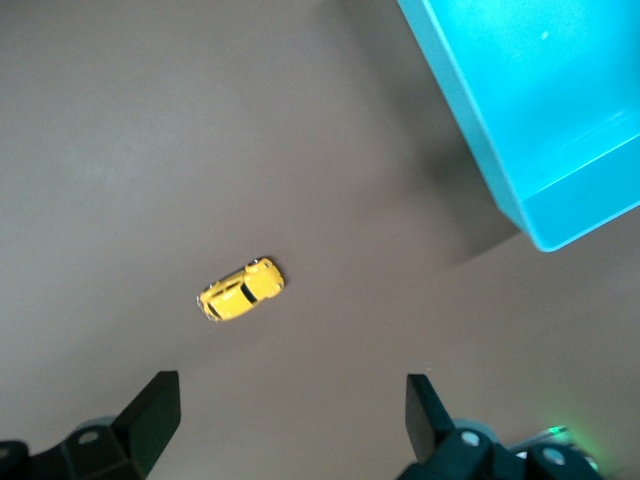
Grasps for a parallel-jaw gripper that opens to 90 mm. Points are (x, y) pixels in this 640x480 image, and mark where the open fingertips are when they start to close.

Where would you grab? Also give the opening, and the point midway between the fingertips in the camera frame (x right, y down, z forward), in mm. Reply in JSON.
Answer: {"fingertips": [[233, 264], [259, 306]], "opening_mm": 65, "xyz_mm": [-94, 55, 482]}

